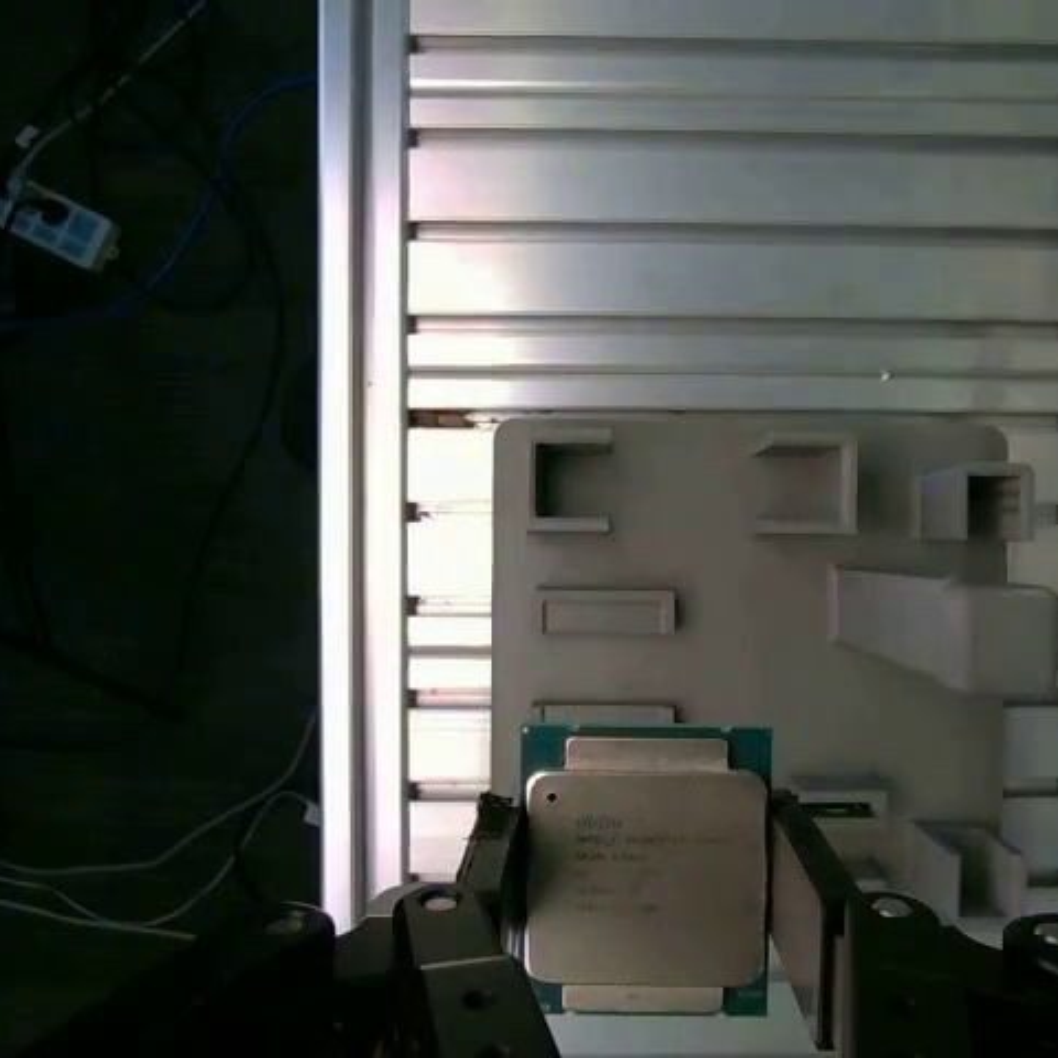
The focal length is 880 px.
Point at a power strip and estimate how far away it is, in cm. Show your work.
Position in the image: (25, 203)
Endpoints: (16, 238), (41, 188)
Apparent span = √((41 − 16)² + (238 − 188)²) = 56 px
Physical span ≈ 7.4 cm
Depth = focal length × physical span / apparent span = 880 × 7.4 / 56 = 116.3 cm
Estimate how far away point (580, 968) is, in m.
0.150
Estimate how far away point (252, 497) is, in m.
1.182
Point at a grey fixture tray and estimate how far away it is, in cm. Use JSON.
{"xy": [730, 554], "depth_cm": 36.2}
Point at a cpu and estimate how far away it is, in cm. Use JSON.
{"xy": [646, 867], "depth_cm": 14.9}
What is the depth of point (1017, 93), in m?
0.368
